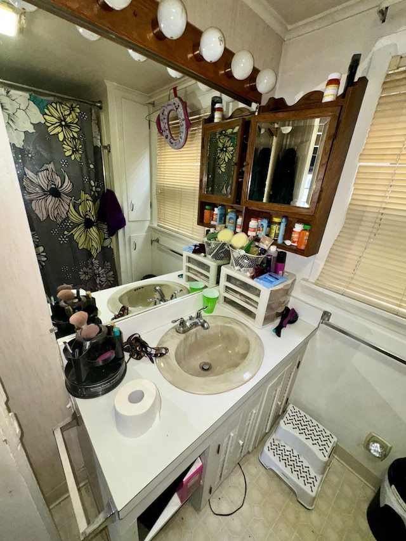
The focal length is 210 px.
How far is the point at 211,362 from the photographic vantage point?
1.09 m

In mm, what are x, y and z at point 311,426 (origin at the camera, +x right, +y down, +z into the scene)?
(611, 876, 1173)

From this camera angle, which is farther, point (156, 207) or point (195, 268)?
point (195, 268)

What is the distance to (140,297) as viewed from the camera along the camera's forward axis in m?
1.00

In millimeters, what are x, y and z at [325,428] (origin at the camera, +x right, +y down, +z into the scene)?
(705, 912, 1206)

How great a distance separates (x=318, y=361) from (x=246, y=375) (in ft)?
2.11

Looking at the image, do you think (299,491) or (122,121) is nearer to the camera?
(122,121)

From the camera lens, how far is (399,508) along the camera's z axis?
868 millimetres

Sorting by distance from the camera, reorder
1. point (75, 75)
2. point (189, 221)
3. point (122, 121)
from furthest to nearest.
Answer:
1. point (189, 221)
2. point (122, 121)
3. point (75, 75)

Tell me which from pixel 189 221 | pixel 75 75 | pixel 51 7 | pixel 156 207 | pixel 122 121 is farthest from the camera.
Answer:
pixel 189 221

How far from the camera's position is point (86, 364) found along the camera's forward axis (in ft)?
2.28

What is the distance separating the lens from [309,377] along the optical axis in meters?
1.27

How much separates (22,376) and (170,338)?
525 millimetres

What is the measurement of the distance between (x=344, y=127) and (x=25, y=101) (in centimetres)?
107

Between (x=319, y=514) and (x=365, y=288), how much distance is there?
114cm

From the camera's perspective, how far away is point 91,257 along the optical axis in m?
0.80

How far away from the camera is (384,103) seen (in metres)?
0.80

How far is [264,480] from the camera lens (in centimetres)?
115

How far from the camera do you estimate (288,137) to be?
991 mm

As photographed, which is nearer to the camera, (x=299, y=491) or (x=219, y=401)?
(x=219, y=401)

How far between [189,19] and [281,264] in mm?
1021

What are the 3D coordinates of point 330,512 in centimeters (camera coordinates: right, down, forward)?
(64, 121, 104)

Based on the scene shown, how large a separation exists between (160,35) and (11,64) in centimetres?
45
